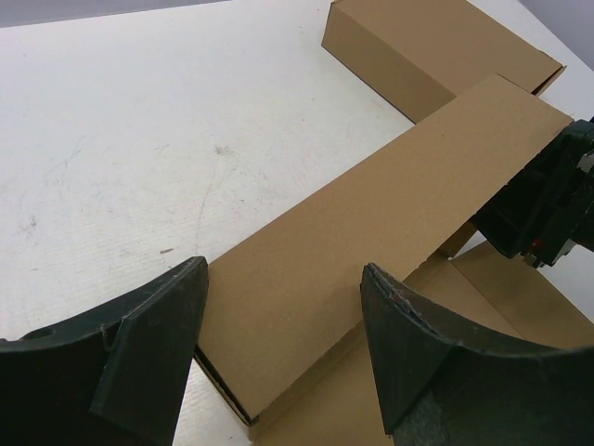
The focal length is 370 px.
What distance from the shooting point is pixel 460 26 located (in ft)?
1.540

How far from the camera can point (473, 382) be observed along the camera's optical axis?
5.4cm

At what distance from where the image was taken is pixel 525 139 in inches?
8.21

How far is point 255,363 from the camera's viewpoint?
0.133m

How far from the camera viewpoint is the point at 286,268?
15.5 centimetres

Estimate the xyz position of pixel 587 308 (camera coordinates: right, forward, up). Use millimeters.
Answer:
(308, 380, -85)

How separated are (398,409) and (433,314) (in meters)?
0.027

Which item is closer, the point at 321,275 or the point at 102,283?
the point at 321,275

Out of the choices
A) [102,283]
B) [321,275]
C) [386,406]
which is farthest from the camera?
[102,283]

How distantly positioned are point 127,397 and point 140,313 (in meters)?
0.019

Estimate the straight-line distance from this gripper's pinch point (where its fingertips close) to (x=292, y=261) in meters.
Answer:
0.009

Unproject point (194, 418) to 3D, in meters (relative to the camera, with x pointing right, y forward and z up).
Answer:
(-0.078, 0.281, -0.149)

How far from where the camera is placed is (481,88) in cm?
23.4

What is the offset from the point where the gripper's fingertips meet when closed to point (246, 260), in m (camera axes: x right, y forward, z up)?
(-0.016, 0.008, 0.003)

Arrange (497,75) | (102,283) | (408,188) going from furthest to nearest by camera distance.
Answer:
(102,283) > (497,75) > (408,188)

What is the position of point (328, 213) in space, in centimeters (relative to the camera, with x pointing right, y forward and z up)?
(1.5, 17.2, 0.7)

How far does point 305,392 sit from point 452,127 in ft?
0.748

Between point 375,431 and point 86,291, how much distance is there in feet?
0.881

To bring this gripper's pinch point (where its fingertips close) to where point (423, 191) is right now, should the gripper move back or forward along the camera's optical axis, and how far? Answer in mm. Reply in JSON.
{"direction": "forward", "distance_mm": 33}

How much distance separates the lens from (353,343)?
0.321m

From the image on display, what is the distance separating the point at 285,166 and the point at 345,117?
0.368 ft

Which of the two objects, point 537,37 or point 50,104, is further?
point 537,37

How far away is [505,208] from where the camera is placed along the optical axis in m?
0.257

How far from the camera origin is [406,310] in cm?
9.2

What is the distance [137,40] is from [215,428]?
45.7 centimetres

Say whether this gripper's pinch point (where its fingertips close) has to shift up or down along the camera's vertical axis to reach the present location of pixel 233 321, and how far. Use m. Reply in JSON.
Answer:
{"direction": "down", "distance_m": 0.019}
